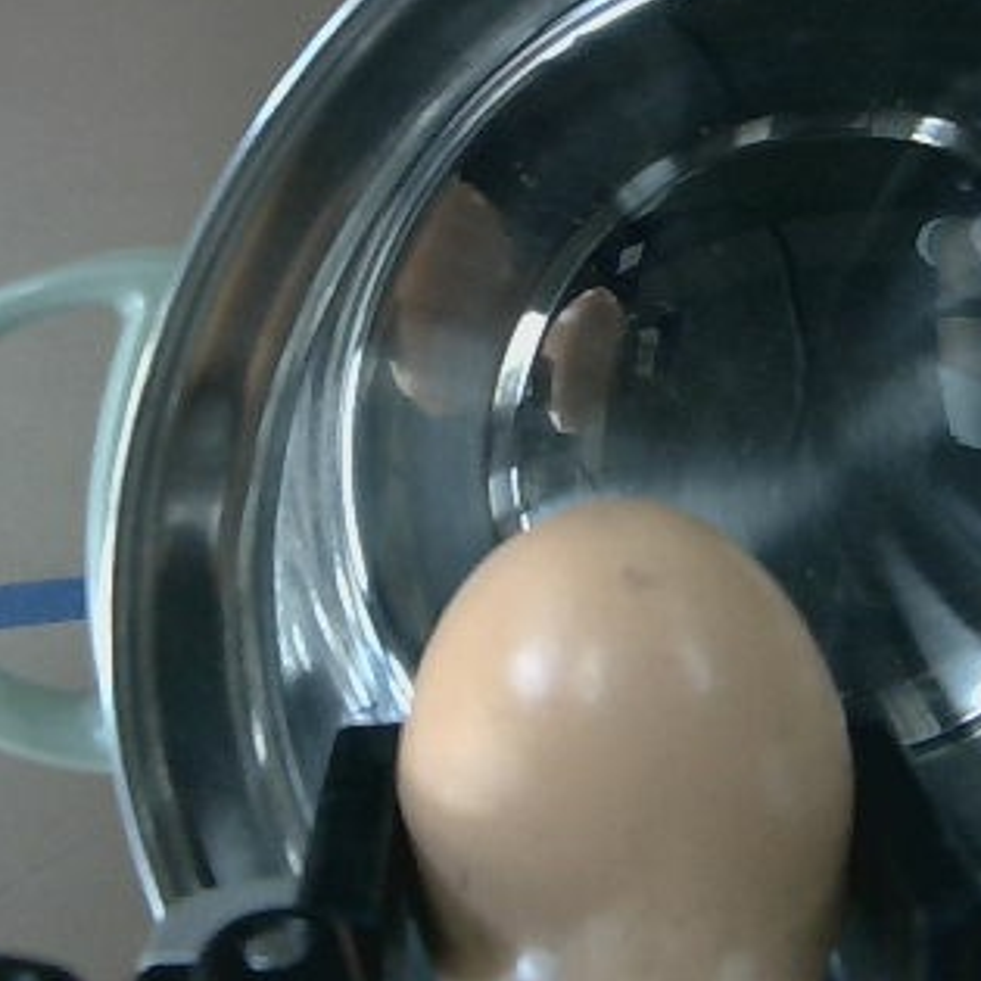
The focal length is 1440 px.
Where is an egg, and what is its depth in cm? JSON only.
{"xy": [627, 755], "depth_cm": 13.1}
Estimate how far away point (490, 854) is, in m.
0.132
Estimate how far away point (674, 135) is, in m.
0.278
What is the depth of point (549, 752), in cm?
13.2
